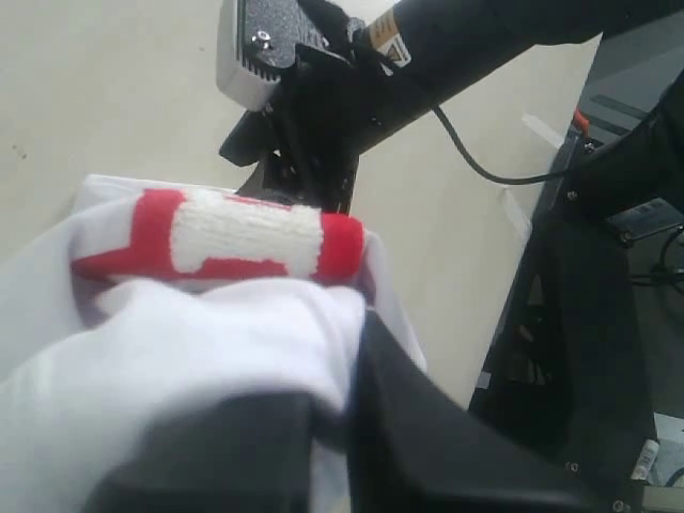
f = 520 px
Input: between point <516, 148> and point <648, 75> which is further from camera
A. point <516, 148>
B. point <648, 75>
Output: B. point <648, 75>
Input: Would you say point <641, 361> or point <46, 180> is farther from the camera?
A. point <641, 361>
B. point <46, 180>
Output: A. point <641, 361>
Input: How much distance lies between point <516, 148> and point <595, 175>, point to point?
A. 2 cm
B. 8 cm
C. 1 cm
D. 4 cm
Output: B. 8 cm
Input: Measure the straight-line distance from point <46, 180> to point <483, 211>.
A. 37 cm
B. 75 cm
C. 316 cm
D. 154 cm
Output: A. 37 cm
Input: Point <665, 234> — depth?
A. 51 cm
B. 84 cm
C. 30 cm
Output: A. 51 cm
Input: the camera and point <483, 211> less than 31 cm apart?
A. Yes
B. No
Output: B. No
